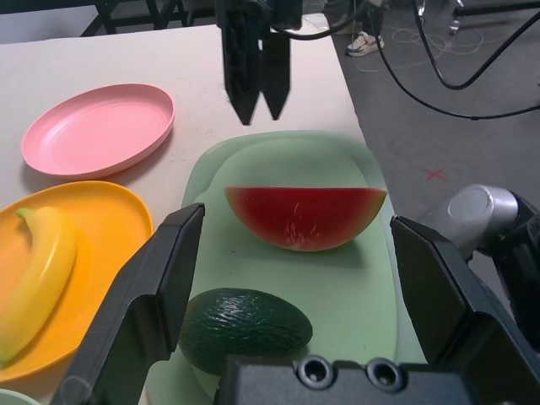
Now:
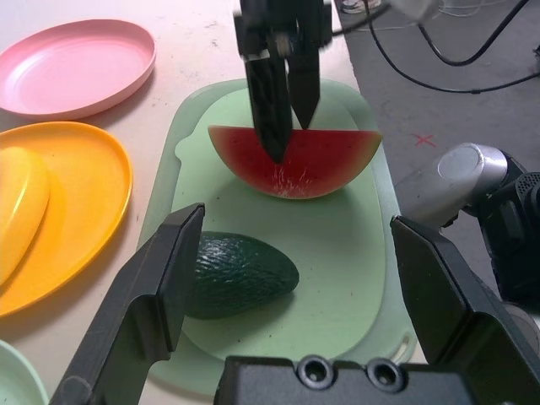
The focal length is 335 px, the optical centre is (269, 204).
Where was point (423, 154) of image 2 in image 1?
[435, 189]
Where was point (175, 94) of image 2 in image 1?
[192, 151]
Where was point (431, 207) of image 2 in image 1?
hidden
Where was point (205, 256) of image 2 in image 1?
[223, 314]
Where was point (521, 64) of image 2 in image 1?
[525, 97]
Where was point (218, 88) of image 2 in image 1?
[232, 143]
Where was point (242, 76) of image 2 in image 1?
[254, 131]
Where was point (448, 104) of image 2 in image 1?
[457, 138]
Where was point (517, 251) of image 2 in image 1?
[535, 295]
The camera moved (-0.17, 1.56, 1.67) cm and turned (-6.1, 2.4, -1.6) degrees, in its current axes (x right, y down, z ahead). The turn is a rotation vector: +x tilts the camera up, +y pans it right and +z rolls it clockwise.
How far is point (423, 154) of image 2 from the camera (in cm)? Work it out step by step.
Same point in image 1: (435, 189)
Lens distortion: small
Corrected for the turn = (435, 189) rotated by (6.1, -2.4, 1.6) degrees = (420, 158)
Disparity in y = 158 - 154 = 4 px, too small to triangulate
Estimated depth: about 134.3 cm
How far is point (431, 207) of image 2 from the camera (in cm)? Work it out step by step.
Same point in image 1: hidden, so can't triangulate
Estimated depth: about 48.5 cm
